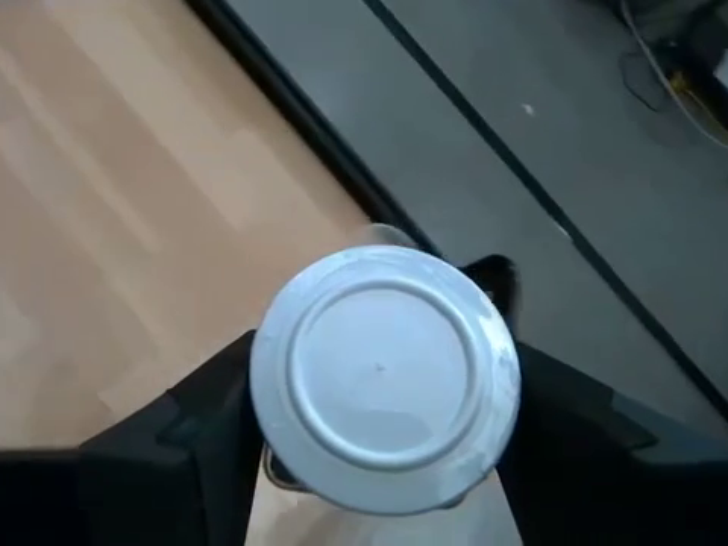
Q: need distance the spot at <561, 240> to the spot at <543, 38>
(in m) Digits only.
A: 1.05
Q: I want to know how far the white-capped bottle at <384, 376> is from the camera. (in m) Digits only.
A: 0.08
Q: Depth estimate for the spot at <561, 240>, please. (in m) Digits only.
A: 2.06
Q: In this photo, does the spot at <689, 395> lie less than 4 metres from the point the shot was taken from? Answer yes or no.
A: Yes.
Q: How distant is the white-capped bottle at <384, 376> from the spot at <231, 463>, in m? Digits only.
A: 0.03
